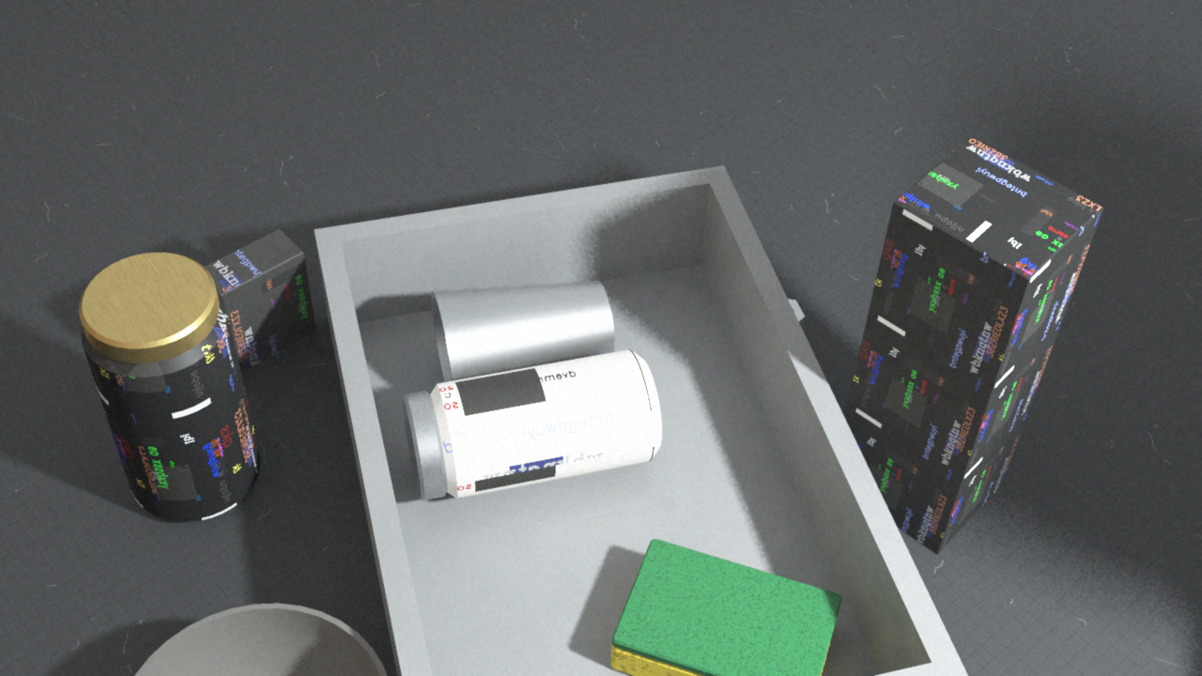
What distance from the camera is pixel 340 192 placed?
1.047m

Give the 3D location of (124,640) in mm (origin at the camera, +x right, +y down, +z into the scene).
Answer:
(-253, 161, 804)

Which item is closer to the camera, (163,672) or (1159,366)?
(163,672)

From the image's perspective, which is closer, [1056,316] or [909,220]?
[909,220]

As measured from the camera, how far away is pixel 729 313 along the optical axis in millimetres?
958

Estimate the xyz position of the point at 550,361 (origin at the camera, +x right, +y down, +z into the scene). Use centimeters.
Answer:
(-3.0, 1.4, 89.5)

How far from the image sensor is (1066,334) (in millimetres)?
974

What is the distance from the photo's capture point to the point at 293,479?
0.879 meters

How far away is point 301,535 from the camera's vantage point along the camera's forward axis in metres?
0.852

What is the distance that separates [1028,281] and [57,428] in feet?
1.851

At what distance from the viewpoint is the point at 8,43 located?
115.0 centimetres

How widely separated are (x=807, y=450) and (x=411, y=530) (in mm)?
227

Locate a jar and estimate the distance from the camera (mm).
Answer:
[170,385], 767 mm

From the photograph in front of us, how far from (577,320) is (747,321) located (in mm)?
108

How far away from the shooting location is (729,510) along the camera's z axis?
34.20 inches

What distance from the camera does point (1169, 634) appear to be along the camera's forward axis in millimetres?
824

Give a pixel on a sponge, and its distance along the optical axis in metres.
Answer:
[720, 620], 0.785 metres

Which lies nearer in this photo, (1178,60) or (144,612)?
(144,612)

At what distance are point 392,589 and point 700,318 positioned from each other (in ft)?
1.028
